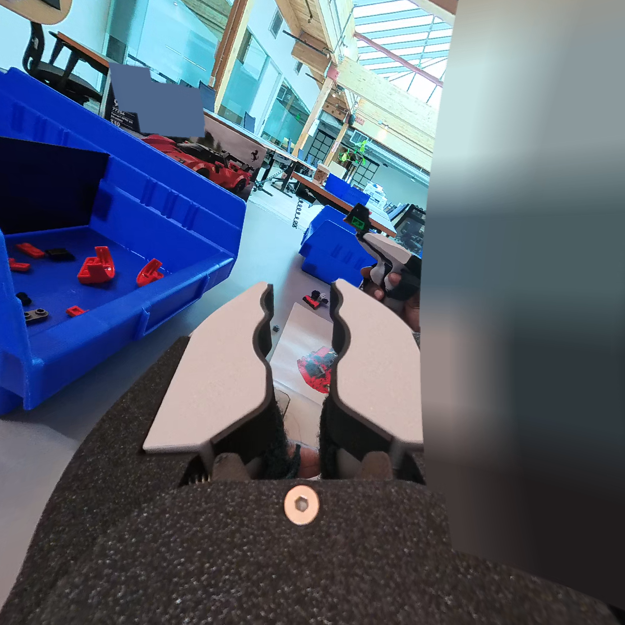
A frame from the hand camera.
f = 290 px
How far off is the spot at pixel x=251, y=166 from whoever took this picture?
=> 22.5 inches.
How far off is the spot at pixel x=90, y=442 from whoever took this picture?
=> 2.5 inches.
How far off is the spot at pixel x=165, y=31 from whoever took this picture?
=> 162.4 inches.
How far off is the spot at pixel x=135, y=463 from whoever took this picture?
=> 2.4 inches.
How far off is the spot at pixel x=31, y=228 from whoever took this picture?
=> 9.0 inches.
